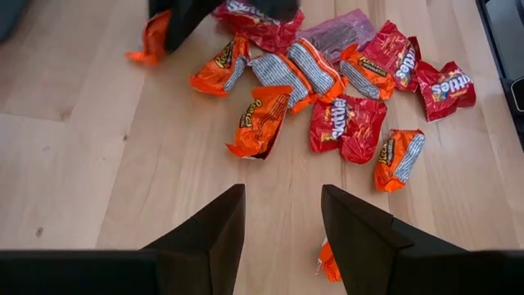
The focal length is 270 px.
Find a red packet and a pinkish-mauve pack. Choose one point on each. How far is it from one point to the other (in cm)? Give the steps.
Red packet: pixel (446, 85), depth ~ 28.9 cm
Pinkish-mauve pack: pixel (348, 29), depth ~ 30.9 cm
Offset in the image plane ~ 12.4 cm
Depth offset = 30.9 - 28.9 = 2.0 cm
Distance = sqrt(offset in the image plane**2 + depth offset**2) = sqrt(12.4**2 + 2.0**2) = 12.6 cm
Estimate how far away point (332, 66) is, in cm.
26.7
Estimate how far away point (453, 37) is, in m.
0.35
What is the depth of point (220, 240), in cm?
6.6
